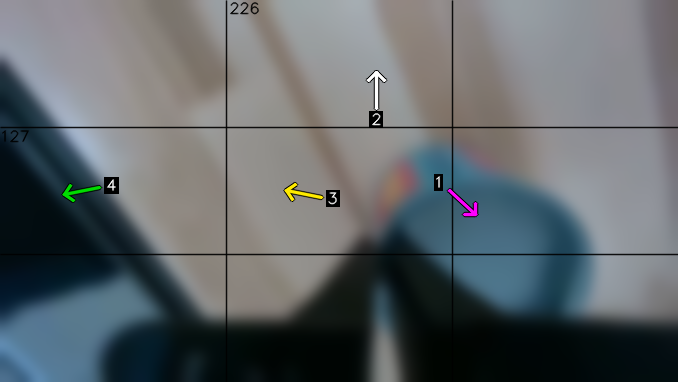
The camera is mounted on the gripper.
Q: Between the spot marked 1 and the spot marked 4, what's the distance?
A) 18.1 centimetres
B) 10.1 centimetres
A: A)
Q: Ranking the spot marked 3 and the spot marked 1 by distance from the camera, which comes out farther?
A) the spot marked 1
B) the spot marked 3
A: B)
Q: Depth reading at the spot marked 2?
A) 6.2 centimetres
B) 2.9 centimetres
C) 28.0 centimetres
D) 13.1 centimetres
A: D)
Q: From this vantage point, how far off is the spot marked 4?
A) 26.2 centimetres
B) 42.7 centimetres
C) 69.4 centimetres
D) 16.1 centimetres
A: D)
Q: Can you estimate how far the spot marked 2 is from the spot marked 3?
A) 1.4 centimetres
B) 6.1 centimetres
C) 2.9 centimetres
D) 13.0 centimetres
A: B)
